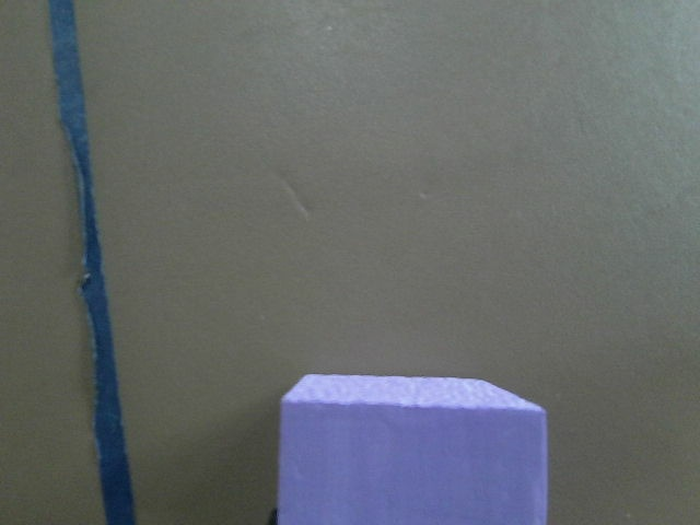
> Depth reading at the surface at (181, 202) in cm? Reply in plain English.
Roughly 18.2 cm.
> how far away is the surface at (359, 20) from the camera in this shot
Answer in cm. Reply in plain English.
Approximately 19.4 cm.
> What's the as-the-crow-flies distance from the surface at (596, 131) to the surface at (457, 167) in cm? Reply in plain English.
5.5 cm
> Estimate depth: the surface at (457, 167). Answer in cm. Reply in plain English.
The depth is 18.7 cm.
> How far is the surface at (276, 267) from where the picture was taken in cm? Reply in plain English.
Roughly 18.0 cm.
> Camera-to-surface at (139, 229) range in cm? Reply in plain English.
It's about 18.1 cm away.
